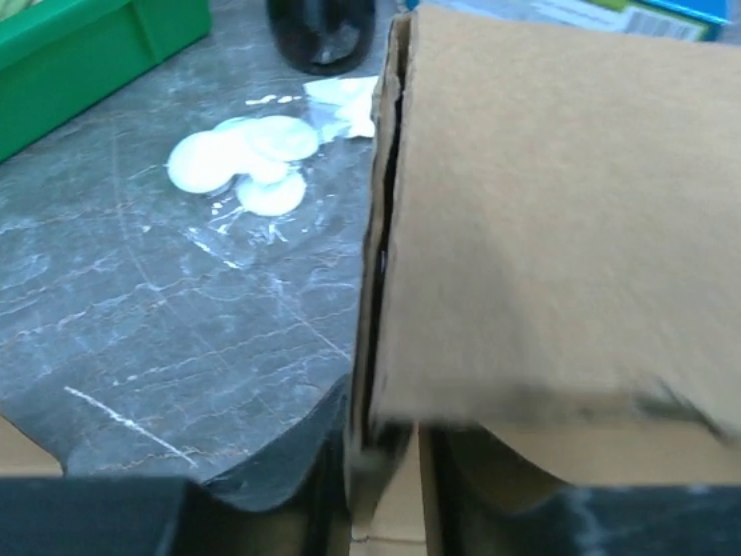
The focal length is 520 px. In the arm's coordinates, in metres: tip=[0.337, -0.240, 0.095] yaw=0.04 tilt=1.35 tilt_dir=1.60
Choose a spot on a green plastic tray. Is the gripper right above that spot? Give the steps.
Green plastic tray: at (45, 63)
Where the gripper would land: (387, 389)
Gap right in the image ~ -0.164 m
Gap up in the image ~ 0.176 m
Image right, in the arm's axes = (cos(yaw), sin(yaw)) = (cos(0.04), sin(0.04)) = (0.999, 0.040)
Image up, in the arm's axes = (-sin(yaw), cos(yaw)) = (-0.040, 0.999)
Move = gap right * image right + gap up * image up = -0.164 * (0.999, 0.040) + 0.176 * (-0.040, 0.999) = (-0.171, 0.169) m
Goal = tip + move = (0.337, -0.240) + (-0.171, 0.169) = (0.166, -0.071) m
Length of the move = sqrt((-0.171)**2 + 0.169**2) = 0.240 m
Lined up (within 0.02 m)? 0.240 >= 0.02, so no
